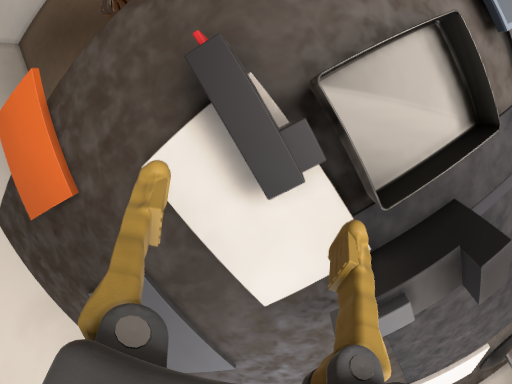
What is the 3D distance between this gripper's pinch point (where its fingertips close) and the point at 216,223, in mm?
207

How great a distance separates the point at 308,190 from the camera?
30.4 centimetres

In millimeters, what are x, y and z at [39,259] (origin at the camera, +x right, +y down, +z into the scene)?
(-584, 182, 441)

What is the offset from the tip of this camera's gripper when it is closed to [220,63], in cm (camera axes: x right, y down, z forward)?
(-3.5, -13.9, 7.8)

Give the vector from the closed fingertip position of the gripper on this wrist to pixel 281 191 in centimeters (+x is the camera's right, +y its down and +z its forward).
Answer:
(2.7, -1.2, 11.5)

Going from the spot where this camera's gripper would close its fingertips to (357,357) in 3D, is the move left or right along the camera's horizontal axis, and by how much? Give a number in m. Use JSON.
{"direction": "right", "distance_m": 0.030}

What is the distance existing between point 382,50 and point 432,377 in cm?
98.4

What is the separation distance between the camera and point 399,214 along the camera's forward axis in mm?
314

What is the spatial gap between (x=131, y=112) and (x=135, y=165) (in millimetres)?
79

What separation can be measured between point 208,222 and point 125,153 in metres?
0.164

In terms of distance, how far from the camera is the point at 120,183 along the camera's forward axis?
1.111 ft

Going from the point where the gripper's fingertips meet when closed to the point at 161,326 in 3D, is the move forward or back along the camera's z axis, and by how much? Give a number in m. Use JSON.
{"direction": "back", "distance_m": 0.085}

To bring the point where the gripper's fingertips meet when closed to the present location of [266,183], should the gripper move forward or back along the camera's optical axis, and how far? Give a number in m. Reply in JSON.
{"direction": "forward", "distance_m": 0.114}

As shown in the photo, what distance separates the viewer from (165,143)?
0.302 metres

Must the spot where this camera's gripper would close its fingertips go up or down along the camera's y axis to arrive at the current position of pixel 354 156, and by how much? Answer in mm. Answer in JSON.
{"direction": "up", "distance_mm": 52}

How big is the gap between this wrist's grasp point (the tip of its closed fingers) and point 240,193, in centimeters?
18.0

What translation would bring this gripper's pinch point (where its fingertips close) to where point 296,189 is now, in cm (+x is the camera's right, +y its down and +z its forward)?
(5.2, -1.4, 17.0)

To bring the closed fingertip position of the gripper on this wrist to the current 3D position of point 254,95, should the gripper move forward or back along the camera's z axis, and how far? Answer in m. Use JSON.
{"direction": "forward", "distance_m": 0.086}

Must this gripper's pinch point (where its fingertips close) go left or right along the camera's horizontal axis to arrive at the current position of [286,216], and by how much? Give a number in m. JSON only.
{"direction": "right", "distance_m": 0.041}

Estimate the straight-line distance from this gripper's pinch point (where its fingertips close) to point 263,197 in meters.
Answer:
0.178
